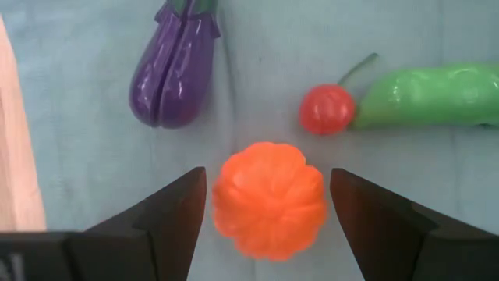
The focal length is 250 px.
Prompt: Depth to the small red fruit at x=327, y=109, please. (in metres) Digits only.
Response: 0.111

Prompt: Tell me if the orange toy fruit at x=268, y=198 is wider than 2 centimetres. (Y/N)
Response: Y

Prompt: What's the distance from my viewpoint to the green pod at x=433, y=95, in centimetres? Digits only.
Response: 10.4

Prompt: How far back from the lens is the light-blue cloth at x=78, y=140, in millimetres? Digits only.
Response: 134

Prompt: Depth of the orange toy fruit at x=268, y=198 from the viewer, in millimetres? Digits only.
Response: 97

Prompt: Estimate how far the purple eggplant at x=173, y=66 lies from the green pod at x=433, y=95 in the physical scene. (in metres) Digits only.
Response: 0.107

